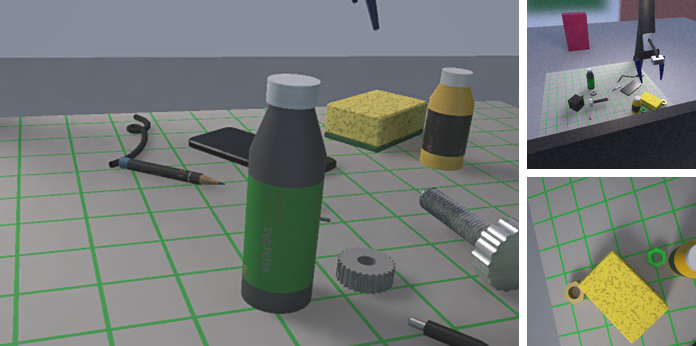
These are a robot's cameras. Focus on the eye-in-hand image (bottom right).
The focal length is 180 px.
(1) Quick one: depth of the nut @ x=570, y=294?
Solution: From the viewpoint of this photo, the nut @ x=570, y=294 is 29.4 centimetres away.
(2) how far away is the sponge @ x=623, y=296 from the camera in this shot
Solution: The camera sees the sponge @ x=623, y=296 at a depth of 24.8 centimetres.
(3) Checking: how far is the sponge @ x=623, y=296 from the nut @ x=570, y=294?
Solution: As the crow flies, the sponge @ x=623, y=296 to the nut @ x=570, y=294 is 9.5 centimetres.
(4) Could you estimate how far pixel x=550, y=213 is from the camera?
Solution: The distance from the camera to pixel x=550, y=213 is 31.8 centimetres.
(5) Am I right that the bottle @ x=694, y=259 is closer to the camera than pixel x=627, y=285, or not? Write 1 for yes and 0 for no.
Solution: 1
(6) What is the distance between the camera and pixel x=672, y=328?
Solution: Judging by eye, pixel x=672, y=328 is 27.3 centimetres from the camera.
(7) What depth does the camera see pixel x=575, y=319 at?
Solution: The distance from the camera to pixel x=575, y=319 is 30.1 centimetres.
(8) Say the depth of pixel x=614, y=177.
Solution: In this image, the depth of pixel x=614, y=177 is roughly 30.0 centimetres.
